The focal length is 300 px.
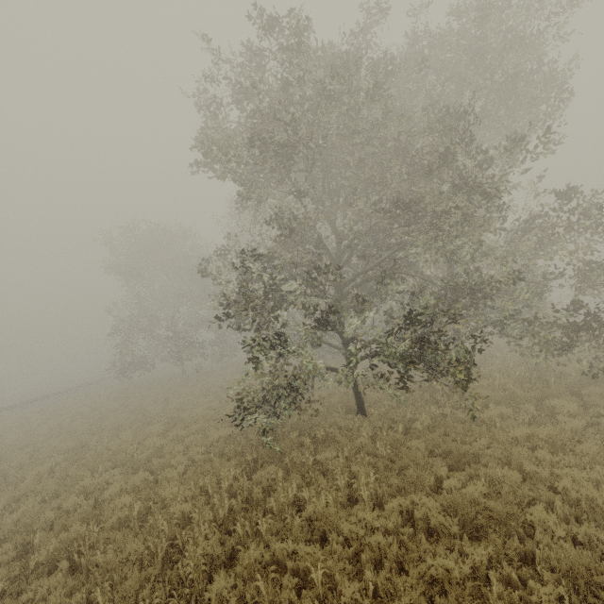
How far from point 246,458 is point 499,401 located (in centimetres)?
940

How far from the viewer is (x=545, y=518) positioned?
5621 millimetres

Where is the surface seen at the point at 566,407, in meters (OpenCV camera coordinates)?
(8.35, 3.32, 9.53)

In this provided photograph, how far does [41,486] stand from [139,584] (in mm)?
7623

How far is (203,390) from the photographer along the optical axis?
22984 mm

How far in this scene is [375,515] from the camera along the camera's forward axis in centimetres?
610

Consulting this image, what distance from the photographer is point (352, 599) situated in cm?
485

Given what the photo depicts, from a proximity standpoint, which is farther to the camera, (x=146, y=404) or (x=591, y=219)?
(x=146, y=404)

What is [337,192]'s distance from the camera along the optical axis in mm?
12531

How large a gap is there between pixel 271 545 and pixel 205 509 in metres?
2.14

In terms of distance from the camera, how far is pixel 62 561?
6.51 metres

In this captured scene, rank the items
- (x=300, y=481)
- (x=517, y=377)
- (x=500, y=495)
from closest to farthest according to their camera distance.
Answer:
(x=500, y=495), (x=300, y=481), (x=517, y=377)

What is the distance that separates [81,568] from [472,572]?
795 centimetres

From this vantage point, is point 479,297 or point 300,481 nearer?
point 300,481

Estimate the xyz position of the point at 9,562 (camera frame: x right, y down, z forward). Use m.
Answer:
(-6.80, 6.05, 7.03)

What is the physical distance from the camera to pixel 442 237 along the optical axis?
9836 millimetres

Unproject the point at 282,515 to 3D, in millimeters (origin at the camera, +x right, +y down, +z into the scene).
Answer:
(-421, 4653, 6574)

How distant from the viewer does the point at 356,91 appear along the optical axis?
976 centimetres

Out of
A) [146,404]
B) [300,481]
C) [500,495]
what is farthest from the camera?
[146,404]

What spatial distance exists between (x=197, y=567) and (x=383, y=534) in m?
3.52

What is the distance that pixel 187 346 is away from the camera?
95.7 ft

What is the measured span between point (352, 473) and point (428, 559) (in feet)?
11.8

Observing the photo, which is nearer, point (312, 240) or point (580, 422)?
point (580, 422)
